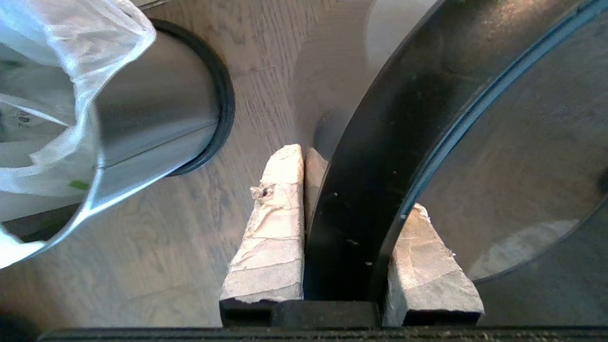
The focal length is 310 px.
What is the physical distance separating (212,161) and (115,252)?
0.245m

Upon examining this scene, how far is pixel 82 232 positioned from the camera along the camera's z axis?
0.532 m

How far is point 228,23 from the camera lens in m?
0.464

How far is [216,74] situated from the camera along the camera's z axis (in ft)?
1.506

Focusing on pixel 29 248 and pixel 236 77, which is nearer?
pixel 29 248

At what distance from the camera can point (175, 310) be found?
0.572 m

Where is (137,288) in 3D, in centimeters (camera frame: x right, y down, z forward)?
(-30.8, 20.9, 55.9)

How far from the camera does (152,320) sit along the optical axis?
0.576 metres

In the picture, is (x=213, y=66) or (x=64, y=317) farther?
(x=64, y=317)

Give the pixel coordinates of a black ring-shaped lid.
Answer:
[375,166]

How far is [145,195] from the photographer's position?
1.704ft

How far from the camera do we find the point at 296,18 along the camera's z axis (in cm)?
47.5

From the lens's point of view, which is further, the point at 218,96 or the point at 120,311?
the point at 120,311

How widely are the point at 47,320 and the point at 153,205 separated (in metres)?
0.318

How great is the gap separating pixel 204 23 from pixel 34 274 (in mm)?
533

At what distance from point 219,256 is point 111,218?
7.67 inches

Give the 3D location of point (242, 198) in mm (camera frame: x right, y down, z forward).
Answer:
(-106, 42, 521)

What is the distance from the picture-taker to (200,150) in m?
0.446
